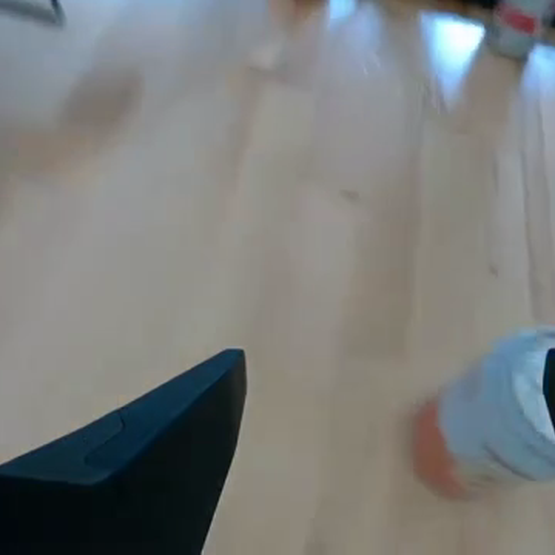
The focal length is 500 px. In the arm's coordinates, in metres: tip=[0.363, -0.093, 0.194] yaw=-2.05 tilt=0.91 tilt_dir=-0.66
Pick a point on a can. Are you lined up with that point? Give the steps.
Can: at (484, 444)
Spot straight below the gripper: (280, 497)
Gap right in the picture: about 0.079 m
Gap up in the picture: about 0.013 m
Picture right, in the arm's axes = (cos(yaw), sin(yaw)) = (cos(-2.05), sin(-2.05)) = (-0.461, -0.887)
Picture up, in the arm's axes = (-sin(yaw), cos(yaw)) = (0.887, -0.461)
Move = gap right * picture right + gap up * picture up = 0.079 * (-0.461, -0.887) + 0.013 * (0.887, -0.461) = (-0.025, -0.076) m
Target = tip + move = (0.363, -0.093) + (-0.025, -0.076) = (0.338, -0.169) m
Length of the move = sqrt((-0.025)^2 + (-0.076)^2) = 0.080 m
Lined up (within 0.02 m)? 0.080 >= 0.02, so no
